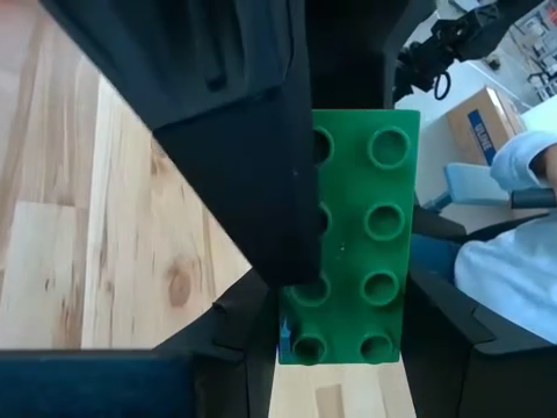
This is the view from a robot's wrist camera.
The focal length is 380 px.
(1) Which one is less deep in the scene, the pale wooden worktop at (33, 232) or the green block at (357, 237)?
Solution: The green block
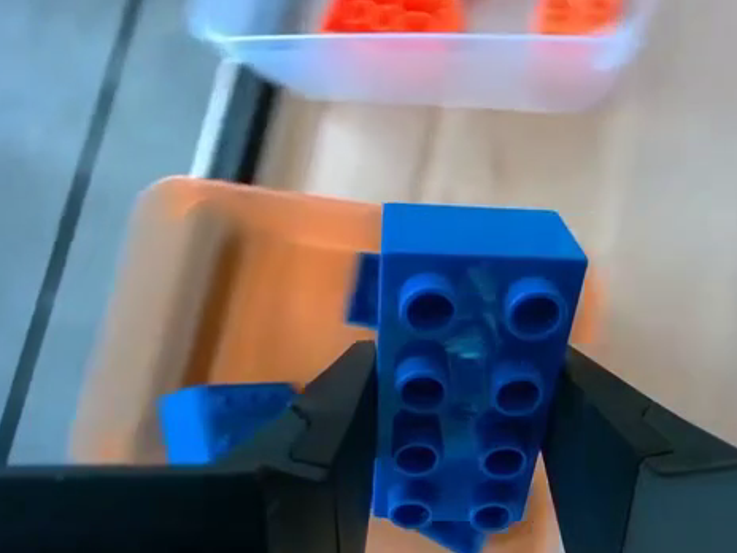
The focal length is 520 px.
(2) Which one is less deep in the scene, the surface at (86, 328) or the orange bin at (186, 307)?
Solution: The orange bin at (186, 307)
